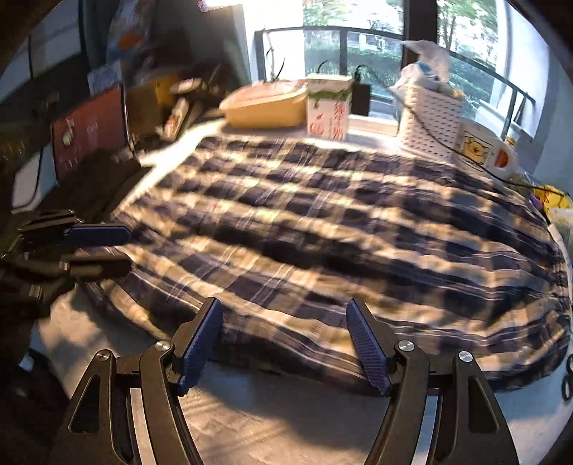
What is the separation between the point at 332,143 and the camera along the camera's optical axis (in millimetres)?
306

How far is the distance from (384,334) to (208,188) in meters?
0.208

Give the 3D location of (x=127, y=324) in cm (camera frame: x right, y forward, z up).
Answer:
(-12.4, 13.4, -6.2)

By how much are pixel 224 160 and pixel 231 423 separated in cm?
26.8

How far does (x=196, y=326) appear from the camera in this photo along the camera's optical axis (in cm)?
8.7

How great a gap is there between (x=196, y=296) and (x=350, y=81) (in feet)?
1.104

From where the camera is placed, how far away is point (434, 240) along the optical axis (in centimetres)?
14.3

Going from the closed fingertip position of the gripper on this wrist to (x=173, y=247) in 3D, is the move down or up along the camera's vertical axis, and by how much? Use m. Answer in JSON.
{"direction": "up", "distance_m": 0.035}

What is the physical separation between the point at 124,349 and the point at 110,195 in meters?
0.231

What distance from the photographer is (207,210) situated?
19.5 centimetres

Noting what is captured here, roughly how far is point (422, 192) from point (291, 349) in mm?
174

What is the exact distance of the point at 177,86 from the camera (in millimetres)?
317

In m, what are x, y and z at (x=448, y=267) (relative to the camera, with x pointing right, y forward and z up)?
(0.120, 0.128, -0.016)

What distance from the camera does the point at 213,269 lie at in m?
0.151

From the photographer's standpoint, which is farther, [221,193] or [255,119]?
[255,119]

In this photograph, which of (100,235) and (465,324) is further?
(100,235)

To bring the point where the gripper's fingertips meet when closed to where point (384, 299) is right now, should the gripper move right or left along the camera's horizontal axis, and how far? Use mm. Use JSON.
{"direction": "right", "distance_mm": 62}

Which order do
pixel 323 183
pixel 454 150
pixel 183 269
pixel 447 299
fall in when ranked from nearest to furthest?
pixel 447 299, pixel 183 269, pixel 323 183, pixel 454 150

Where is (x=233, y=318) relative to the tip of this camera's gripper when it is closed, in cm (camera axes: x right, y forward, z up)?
(-3.0, -1.1, -0.5)

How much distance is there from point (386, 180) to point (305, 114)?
0.689 ft

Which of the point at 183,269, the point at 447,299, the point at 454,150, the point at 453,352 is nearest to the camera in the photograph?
the point at 453,352

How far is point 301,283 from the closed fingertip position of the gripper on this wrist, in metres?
0.019

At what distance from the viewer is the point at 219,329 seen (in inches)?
4.35

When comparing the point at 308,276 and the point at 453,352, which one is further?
the point at 308,276

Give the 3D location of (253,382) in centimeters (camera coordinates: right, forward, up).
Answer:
(-1.9, 11.6, -8.4)

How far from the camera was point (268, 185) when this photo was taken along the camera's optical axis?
208 mm

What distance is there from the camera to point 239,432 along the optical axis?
94 mm
